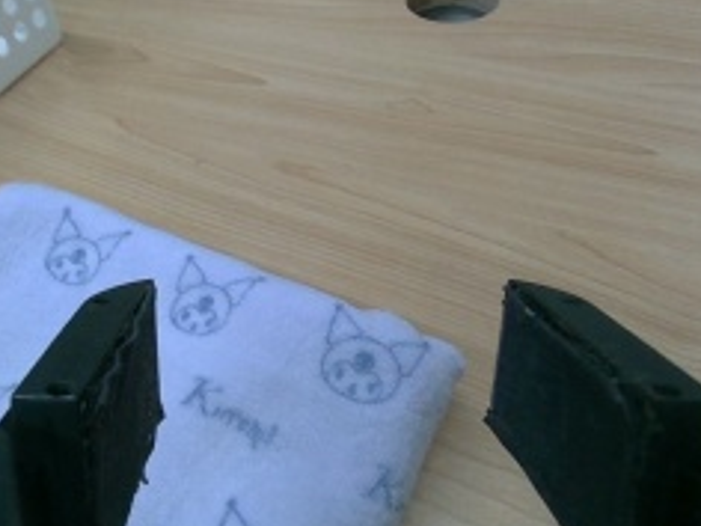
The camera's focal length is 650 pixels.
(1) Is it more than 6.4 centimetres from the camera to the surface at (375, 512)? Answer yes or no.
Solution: Yes.
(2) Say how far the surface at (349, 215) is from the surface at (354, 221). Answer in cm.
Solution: 0.4 centimetres.
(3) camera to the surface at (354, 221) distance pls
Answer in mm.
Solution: 251 millimetres.
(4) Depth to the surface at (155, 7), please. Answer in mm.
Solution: 371 millimetres.
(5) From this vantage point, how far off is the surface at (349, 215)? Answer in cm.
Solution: 25.4 centimetres.
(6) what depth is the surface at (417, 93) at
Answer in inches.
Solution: 12.0 inches.
